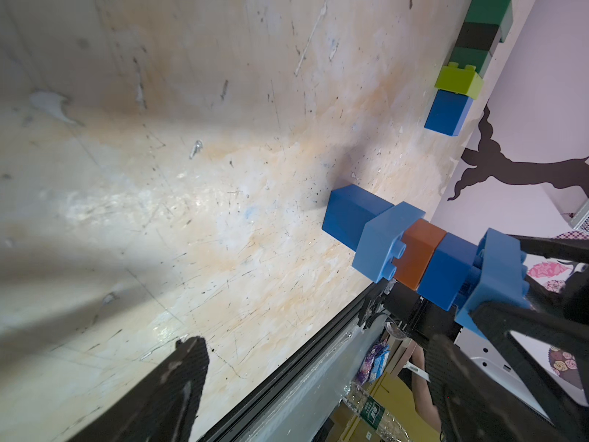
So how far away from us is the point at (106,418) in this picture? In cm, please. It's roughly 6 cm from the lens.
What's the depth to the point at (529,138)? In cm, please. Depth: 53 cm.
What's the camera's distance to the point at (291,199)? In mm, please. Its depth is about 148 mm.
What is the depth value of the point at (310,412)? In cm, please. It's roughly 49 cm from the lens.
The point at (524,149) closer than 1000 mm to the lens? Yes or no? yes
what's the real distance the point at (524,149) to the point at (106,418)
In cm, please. 79 cm or so.
